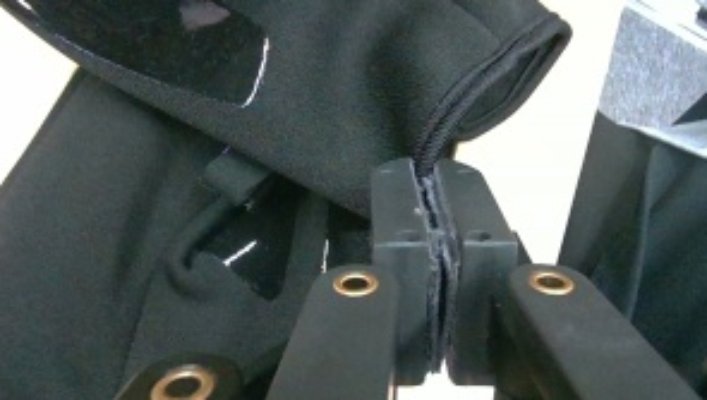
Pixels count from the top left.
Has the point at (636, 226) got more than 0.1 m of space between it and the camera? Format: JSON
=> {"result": true}
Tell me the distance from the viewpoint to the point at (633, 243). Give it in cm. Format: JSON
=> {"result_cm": 20.0}
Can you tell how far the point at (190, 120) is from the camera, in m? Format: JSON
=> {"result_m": 0.122}
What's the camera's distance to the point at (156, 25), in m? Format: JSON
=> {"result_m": 0.133}
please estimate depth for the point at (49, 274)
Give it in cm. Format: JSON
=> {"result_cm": 12.5}
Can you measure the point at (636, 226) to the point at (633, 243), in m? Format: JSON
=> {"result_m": 0.009}
